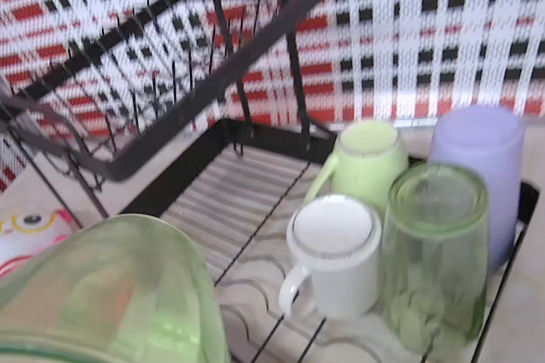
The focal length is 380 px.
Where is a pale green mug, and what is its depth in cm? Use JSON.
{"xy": [368, 159], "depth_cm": 35.9}
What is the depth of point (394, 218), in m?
0.265
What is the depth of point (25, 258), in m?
0.505
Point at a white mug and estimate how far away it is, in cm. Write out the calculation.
Pixel: (334, 230)
Opposite edges: (327, 317), (335, 194)
Span in the image = √((335 − 327)² + (317 − 194)²) = 123 px
Physical span ≈ 11.2 cm
Depth = focal length × physical span / span in the image = 380 × 11.2 / 123 = 34.6 cm
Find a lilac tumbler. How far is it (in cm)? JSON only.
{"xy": [478, 140], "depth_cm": 29.8}
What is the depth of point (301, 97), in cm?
45.9
